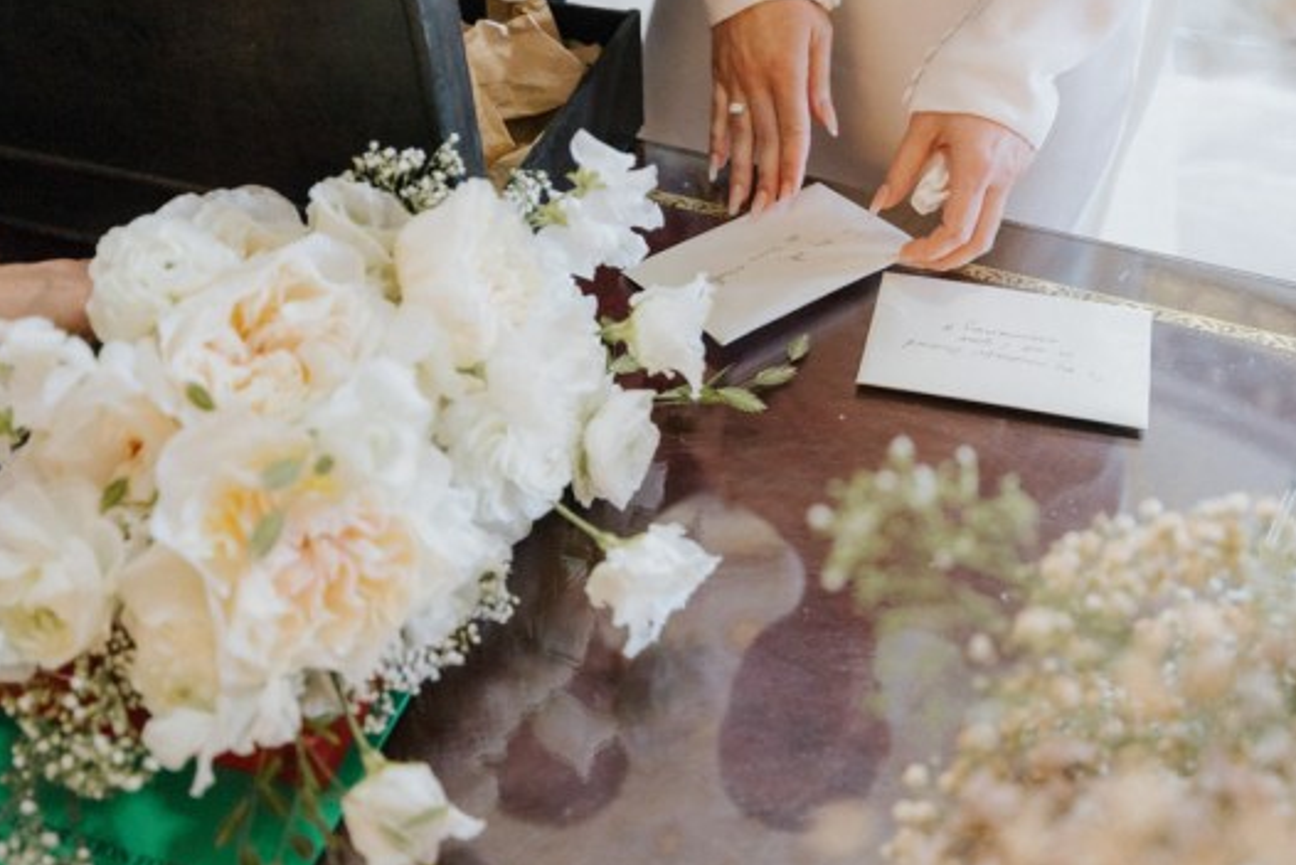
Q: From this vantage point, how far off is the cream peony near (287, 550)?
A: 913 mm
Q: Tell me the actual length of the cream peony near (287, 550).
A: 140 mm
